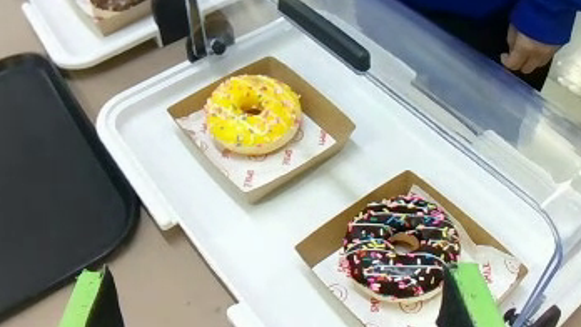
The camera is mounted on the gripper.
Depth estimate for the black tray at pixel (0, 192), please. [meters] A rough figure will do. Around 0.55 meters
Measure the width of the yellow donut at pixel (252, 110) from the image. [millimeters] Around 92 millimeters
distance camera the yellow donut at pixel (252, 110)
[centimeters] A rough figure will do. Around 60 centimeters
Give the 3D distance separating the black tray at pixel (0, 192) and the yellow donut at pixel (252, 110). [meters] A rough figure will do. Around 0.28 meters
